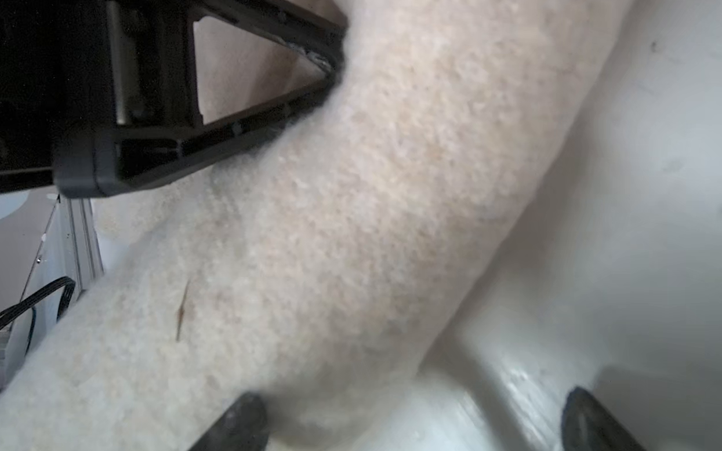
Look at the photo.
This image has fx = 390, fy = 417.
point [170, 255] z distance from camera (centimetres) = 12.4
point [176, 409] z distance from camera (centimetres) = 11.7
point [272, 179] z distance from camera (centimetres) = 10.3
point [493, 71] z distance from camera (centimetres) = 7.0
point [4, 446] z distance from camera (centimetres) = 13.2
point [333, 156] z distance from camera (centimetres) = 9.0
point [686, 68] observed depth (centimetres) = 7.9
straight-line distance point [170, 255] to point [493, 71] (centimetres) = 10.3
